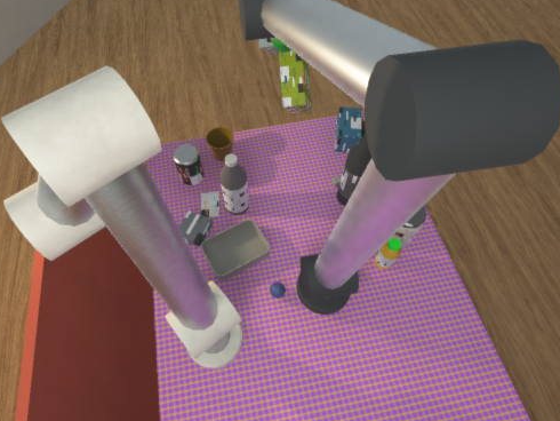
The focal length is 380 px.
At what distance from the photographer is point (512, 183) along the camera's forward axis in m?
2.263

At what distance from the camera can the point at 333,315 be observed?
940 millimetres

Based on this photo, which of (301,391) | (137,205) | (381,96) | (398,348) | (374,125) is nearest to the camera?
(381,96)

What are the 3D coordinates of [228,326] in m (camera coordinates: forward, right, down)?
(0.712, -0.100, 0.222)

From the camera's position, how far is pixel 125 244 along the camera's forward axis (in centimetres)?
47.0

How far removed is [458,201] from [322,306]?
158.6 cm

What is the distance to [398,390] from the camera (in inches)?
33.81

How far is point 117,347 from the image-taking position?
42.02 inches

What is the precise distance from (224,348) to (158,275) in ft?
1.309

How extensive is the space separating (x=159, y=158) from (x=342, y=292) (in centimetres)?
70.4

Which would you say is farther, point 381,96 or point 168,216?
point 168,216

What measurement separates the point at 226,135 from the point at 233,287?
1.564 ft

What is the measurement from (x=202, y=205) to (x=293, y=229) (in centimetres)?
27.3

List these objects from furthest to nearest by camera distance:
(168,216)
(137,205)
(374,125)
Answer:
(168,216) > (137,205) > (374,125)

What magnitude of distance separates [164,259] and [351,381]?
0.579 metres

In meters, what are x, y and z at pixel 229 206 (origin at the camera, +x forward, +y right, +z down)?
(1.043, -0.143, -0.011)

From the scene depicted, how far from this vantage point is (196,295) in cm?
60.4

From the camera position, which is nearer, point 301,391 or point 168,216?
point 168,216

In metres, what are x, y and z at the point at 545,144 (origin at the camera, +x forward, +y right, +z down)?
(0.305, 0.206, -0.051)

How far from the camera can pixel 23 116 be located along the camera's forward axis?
1.075 feet

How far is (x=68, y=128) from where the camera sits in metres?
0.330

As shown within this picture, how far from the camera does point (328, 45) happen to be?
42.1 centimetres

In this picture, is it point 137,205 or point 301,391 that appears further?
point 301,391
